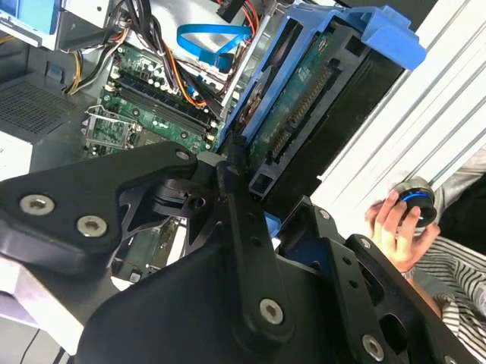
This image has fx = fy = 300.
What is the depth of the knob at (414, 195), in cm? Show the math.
Real span ~ 7.9 cm
Edges: (409, 179), (425, 226)
Span in pixels = sqrt((425 - 409)**2 + (226 - 179)**2) = 50 px
Distance from the camera = focal length * real span / span in pixels = 300 * 7.9 / 50 = 47.4 cm
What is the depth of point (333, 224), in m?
0.126
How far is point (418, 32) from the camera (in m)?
0.381
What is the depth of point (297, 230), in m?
0.131
